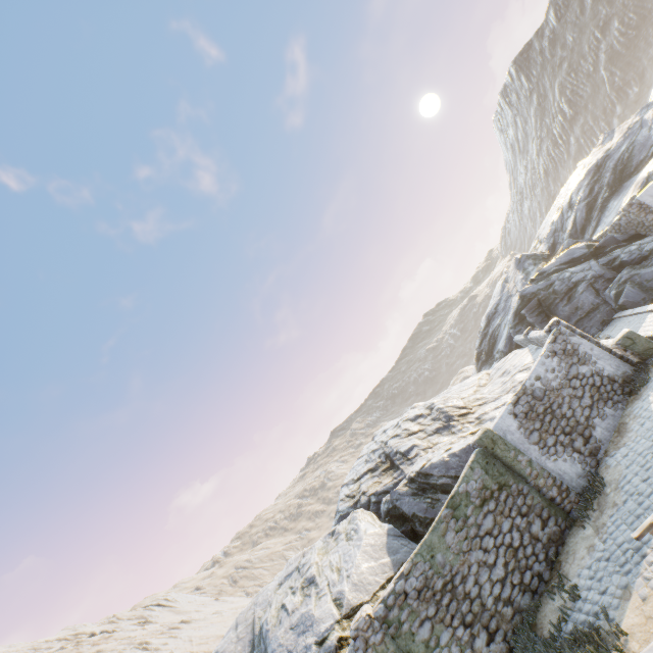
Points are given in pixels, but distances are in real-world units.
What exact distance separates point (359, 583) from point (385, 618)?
2.31 meters

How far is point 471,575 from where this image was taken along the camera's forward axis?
883 cm

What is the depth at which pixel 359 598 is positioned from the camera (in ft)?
33.1

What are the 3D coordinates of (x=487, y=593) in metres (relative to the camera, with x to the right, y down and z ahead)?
(4.25, 7.05, 8.63)

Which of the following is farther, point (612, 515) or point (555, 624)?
point (612, 515)

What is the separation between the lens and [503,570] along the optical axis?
8.88m

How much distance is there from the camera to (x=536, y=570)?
8.87 m

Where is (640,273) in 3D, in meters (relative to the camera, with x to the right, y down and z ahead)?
(16.41, -2.75, 17.08)

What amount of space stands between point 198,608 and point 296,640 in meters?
63.5

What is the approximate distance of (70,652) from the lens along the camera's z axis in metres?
33.3

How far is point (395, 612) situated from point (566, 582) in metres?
4.18

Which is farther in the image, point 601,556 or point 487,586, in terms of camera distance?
point 487,586

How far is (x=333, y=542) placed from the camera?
13578 mm

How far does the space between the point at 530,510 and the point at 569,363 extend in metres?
5.58

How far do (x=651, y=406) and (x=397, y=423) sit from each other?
14.9m

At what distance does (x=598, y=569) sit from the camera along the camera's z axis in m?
7.52

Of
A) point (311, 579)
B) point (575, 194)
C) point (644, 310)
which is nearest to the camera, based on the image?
point (311, 579)

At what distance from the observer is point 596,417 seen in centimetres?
1098

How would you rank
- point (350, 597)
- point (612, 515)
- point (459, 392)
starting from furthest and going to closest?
point (459, 392), point (350, 597), point (612, 515)

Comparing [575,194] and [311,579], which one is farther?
[575,194]

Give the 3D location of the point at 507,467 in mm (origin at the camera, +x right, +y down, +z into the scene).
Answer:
(5664, 4419, 10211)

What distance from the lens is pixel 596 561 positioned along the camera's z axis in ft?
25.4

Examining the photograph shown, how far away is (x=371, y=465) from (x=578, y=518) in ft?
39.9
